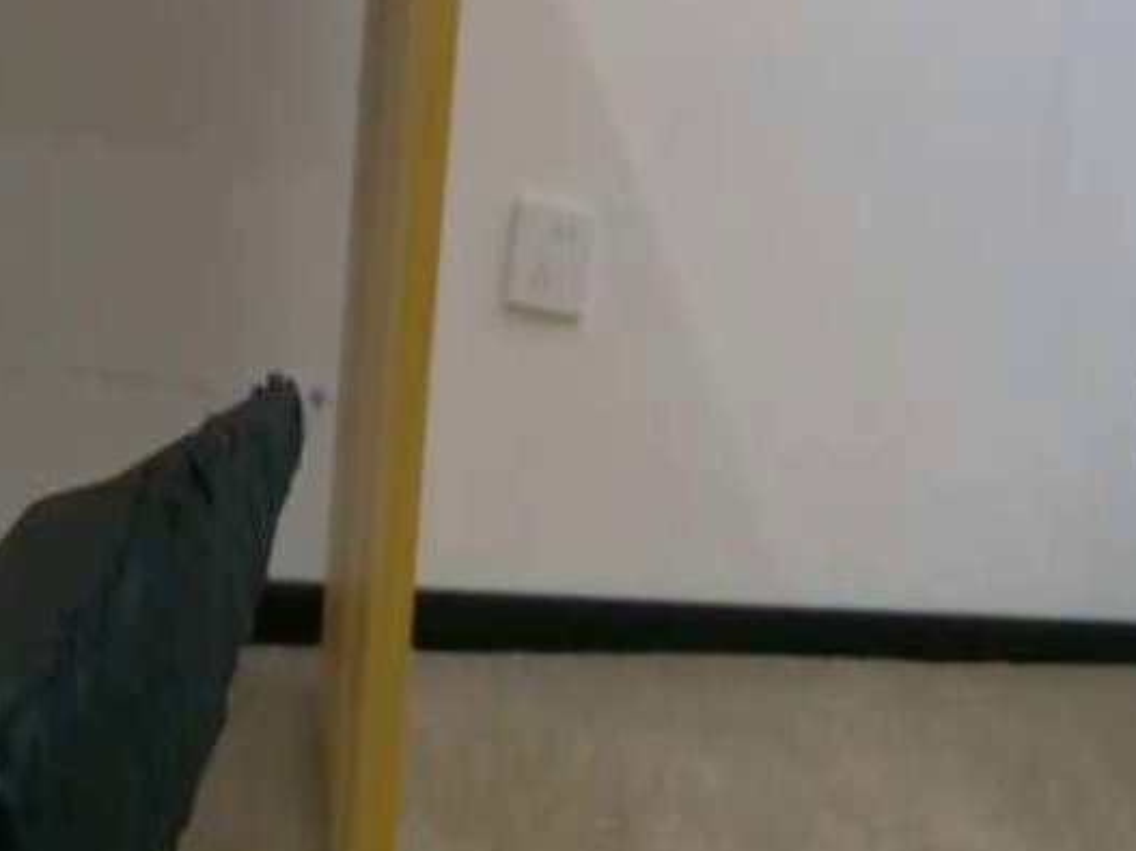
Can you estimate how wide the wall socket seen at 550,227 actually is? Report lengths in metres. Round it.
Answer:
0.08 metres.
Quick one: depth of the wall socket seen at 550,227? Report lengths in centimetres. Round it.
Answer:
111 centimetres.
